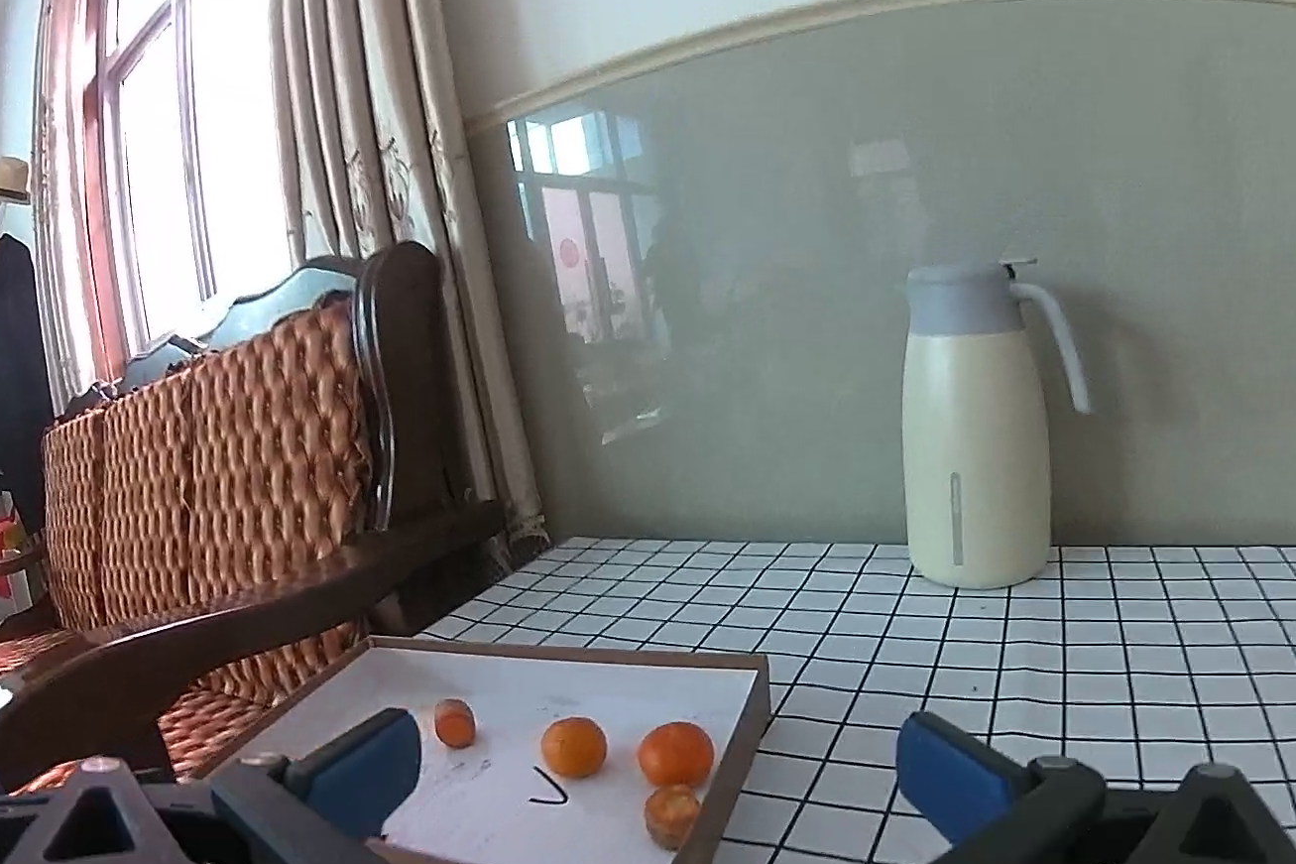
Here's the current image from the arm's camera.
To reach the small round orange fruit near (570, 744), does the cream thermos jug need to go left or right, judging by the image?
left

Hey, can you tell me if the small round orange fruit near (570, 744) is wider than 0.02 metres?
yes

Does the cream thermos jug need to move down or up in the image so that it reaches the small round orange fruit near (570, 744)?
down

